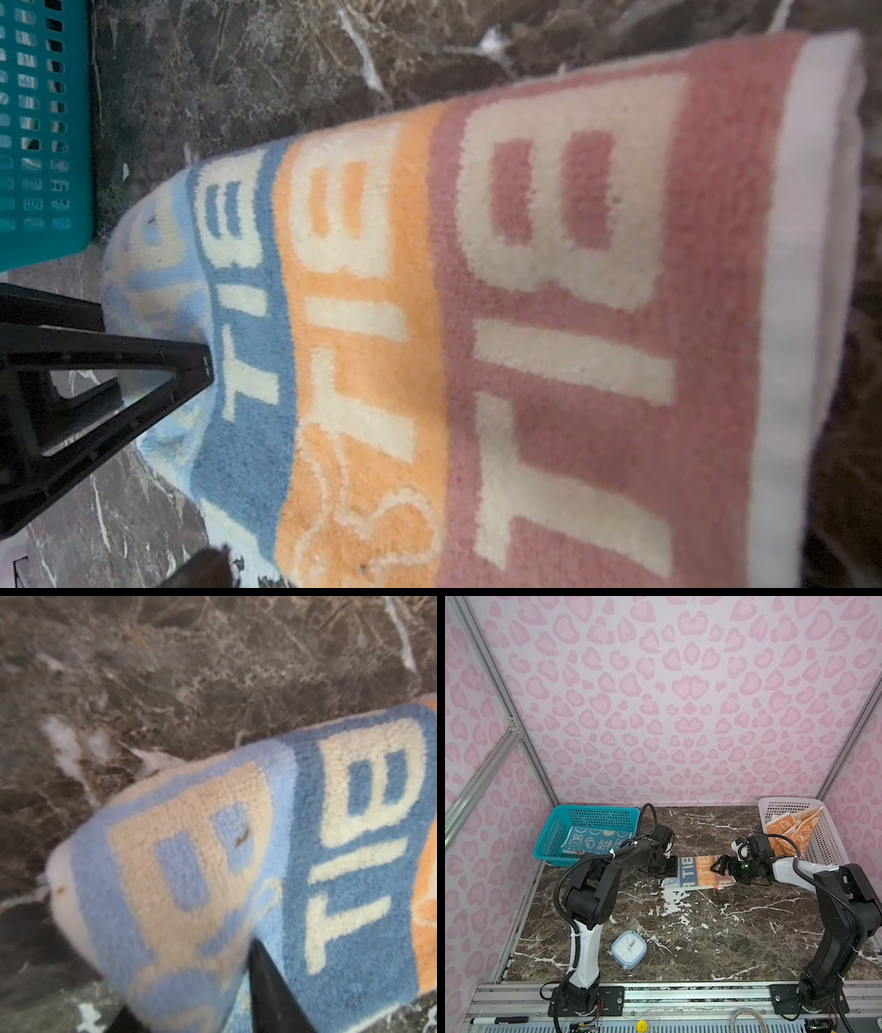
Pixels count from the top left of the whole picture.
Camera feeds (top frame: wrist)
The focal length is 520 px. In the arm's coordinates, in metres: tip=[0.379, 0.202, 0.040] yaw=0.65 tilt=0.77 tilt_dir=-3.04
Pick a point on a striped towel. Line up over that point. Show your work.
Striped towel: at (541, 339)
Going straight down, the gripper lands at: (521, 538)
Gap right in the picture: about 0.005 m
Gap up in the picture: about 0.040 m
Picture right, in the arm's axes = (cos(yaw), sin(yaw)) = (cos(0.65), sin(0.65)) = (0.796, 0.605)
Picture up, in the arm's axes = (-sin(yaw), cos(yaw)) = (-0.605, 0.796)
Move = gap right * picture right + gap up * picture up = 0.005 * (0.796, 0.605) + 0.040 * (-0.605, 0.796) = (-0.020, 0.035) m
New position = tip + move = (0.379, 0.202) + (-0.020, 0.035) = (0.359, 0.237) m
Distance to move = sqrt((-0.020)^2 + 0.035^2) = 0.040 m
Already lined up (within 0.02 m)? 0.040 >= 0.02, so no
